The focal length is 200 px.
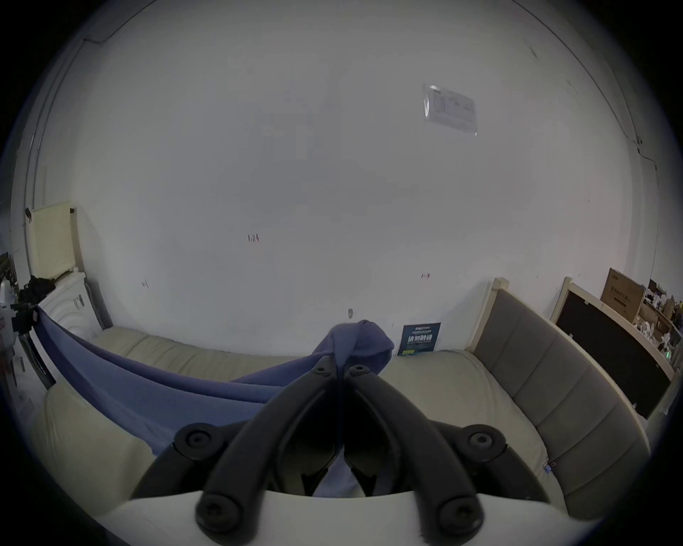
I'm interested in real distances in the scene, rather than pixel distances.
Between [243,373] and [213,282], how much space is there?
1.174 ft

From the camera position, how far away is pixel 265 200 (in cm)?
58.7

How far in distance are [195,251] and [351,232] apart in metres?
0.58

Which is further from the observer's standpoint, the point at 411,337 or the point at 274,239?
the point at 411,337

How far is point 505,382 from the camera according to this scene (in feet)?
1.65

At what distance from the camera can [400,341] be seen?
0.80 m

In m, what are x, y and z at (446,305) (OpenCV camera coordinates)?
(0.433, 0.132, 0.756)

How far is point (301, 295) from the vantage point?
706 mm

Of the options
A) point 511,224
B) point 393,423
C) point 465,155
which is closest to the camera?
point 393,423

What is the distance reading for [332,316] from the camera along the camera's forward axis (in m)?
0.74

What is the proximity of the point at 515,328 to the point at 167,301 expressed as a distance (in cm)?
142.3

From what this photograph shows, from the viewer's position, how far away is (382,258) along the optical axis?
0.68 metres

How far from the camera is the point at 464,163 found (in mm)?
561

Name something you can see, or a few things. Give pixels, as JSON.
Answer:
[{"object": "padded headboard", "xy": [547, 374]}]

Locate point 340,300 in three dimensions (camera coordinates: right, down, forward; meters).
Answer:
(-0.002, 0.096, 0.721)

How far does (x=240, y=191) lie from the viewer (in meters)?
0.57

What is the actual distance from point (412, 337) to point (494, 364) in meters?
0.37

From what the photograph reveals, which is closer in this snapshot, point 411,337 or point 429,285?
point 429,285
